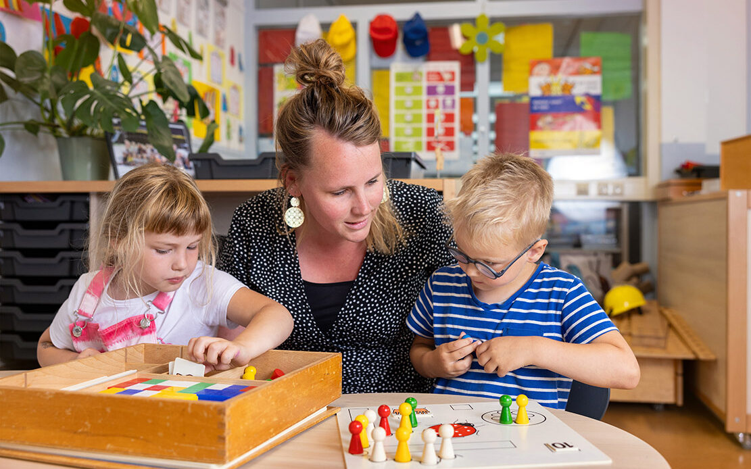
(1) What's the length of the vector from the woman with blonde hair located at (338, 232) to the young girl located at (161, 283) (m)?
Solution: 0.30
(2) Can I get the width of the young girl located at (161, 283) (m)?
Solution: 0.28
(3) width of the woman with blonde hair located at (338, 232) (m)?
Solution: 0.39
